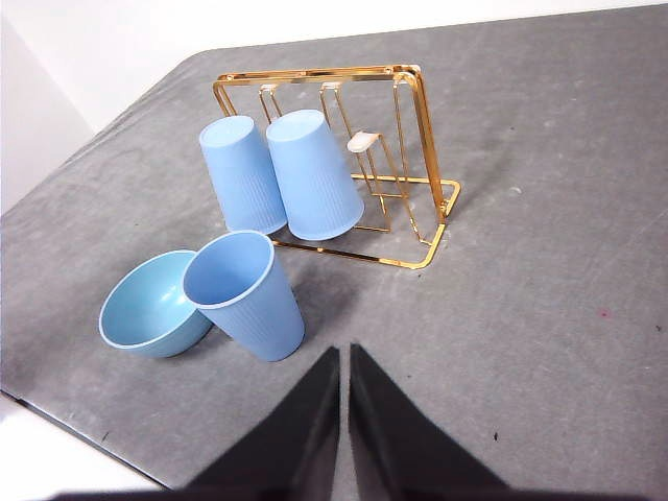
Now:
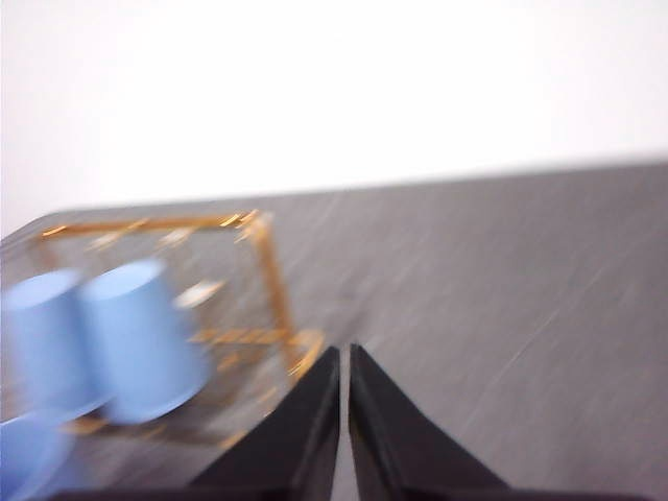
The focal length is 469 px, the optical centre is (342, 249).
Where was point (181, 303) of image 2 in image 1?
[342, 149]
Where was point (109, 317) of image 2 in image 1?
[285, 159]
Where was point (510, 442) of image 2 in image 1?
[642, 286]
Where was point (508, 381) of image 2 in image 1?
[650, 233]
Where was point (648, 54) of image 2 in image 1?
out of view
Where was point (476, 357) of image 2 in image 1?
[619, 208]
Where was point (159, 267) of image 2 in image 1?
[322, 117]
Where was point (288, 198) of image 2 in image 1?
[424, 34]
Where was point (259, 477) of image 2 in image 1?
on the gripper
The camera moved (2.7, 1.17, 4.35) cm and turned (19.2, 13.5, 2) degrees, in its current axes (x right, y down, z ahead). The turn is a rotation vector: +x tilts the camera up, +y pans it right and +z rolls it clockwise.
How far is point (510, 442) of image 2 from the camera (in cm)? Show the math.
Same point in image 1: (642, 286)
Lens distortion: small
Without the rotation = (642, 286) rotated by (-19.2, -13.5, -2) degrees = (524, 432)
Disparity in x = 524 − 510 = 14 px
Pixels from centre = 524 − 342 = 182 px
Depth = (focal length × move right − pixels from centre × move ahead) ÷ disparity = (469 × 2.7 − 182 × 4.35) ÷ 14 = (1266.3 − 791.7) ÷ 14 = 474.6 ÷ 14 = 33.9 cm
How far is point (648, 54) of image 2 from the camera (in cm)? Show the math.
Same point in image 1: out of view, so can't triangulate
Depth ≈ 62.1 cm
